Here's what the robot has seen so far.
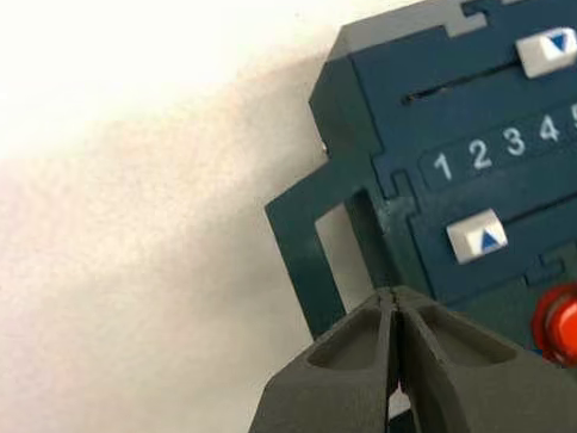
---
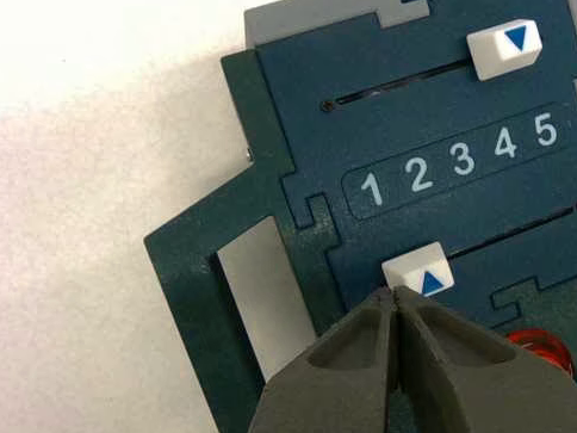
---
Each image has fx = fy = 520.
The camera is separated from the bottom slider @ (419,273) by 0.151 m.
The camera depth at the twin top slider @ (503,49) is 0.140 m.
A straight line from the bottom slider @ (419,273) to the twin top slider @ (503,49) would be 0.069 m long.
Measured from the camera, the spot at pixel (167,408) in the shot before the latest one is 0.276 m away.
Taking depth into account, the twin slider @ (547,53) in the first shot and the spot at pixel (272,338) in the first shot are 0.189 m apart.
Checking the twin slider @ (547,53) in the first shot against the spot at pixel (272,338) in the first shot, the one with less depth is the twin slider @ (547,53) in the first shot.
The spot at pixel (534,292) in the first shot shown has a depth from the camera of 0.191 m.
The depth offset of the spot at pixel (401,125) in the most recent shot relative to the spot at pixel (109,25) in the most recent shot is -0.077 m.
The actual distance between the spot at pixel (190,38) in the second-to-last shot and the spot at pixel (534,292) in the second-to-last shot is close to 0.203 m.
